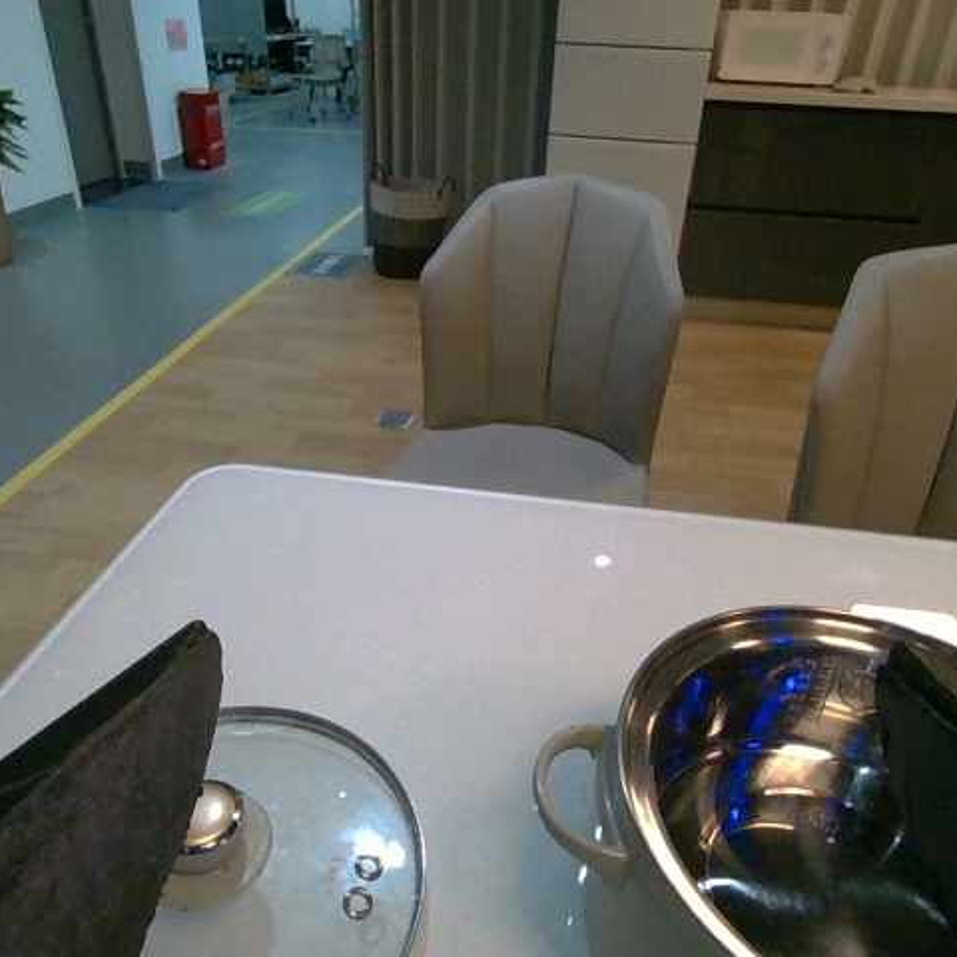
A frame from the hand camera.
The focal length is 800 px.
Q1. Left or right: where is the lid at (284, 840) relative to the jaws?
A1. Left.

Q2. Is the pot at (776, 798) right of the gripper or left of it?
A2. Right.

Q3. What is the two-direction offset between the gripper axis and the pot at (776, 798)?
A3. Right by 16.2 cm; down by 30.3 cm.

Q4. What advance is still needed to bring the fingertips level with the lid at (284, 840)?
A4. 22.1 cm.

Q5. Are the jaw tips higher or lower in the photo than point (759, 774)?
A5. Higher.

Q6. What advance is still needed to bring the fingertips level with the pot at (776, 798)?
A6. 22.1 cm.

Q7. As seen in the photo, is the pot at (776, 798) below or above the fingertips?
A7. Below.

